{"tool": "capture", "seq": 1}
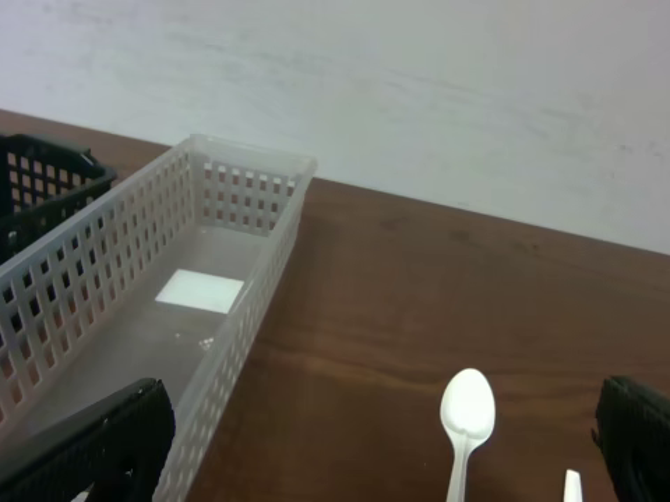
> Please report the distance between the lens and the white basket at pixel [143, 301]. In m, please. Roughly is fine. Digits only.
0.36
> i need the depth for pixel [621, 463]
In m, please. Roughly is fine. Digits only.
0.08
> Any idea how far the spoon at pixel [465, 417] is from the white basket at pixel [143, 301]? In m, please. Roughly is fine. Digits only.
0.25
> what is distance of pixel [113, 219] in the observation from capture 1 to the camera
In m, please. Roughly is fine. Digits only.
0.33
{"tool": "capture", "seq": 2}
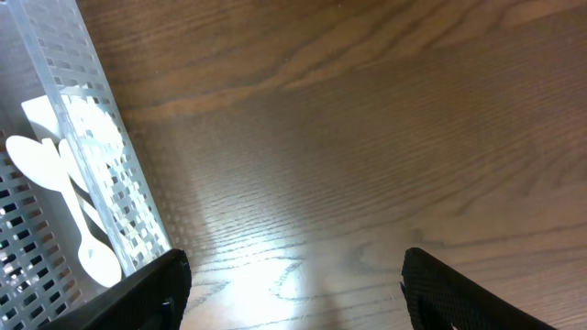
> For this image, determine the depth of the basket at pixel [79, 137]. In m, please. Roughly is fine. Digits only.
0.21
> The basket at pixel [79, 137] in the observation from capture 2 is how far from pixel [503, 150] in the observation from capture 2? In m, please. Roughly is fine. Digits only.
0.39
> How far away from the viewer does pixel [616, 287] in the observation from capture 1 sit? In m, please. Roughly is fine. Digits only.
0.50
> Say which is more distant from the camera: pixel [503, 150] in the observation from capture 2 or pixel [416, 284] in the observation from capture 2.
pixel [503, 150] in the observation from capture 2
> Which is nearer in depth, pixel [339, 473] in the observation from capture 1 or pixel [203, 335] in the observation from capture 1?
pixel [339, 473] in the observation from capture 1
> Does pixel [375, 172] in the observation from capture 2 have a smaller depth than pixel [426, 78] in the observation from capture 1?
yes
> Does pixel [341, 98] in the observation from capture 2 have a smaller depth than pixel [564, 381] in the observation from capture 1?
yes
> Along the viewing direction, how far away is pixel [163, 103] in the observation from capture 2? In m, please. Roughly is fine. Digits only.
0.29
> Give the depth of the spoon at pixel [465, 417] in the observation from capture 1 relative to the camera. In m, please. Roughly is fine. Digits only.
0.30
